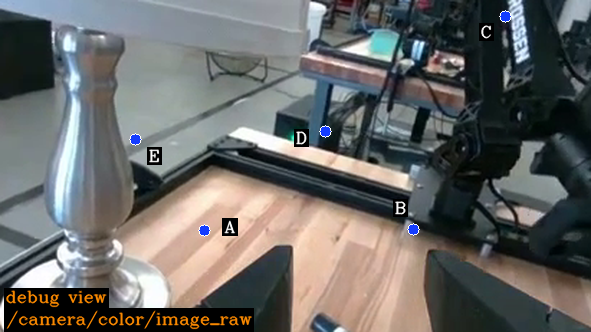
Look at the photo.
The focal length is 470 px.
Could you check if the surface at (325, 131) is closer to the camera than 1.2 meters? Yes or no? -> No.
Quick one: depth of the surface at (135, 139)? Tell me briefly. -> The surface at (135, 139) sits about 3.22 meters away.
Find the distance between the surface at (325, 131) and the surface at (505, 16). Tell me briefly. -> Approximately 1.54 meters.
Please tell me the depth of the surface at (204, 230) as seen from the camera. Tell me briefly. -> Looks like 0.58 meters.
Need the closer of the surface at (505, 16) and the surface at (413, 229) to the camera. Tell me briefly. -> The nearer one is the surface at (505, 16).
